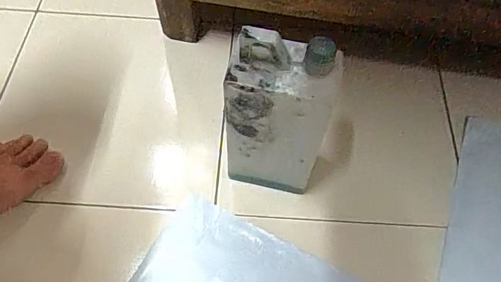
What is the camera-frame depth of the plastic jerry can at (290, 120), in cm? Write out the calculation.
Edge pixels: (318, 36), (282, 190)
Physical span parallel to the image plane ≈ 15.9 cm
Apparent span = √((318 - 282)² + (190 - 36)²) = 158 px
Focal length ≈ 410 px
Distance = focal length · physical span / apparent span = 410 · 15.9 / 158 = 41.3 cm
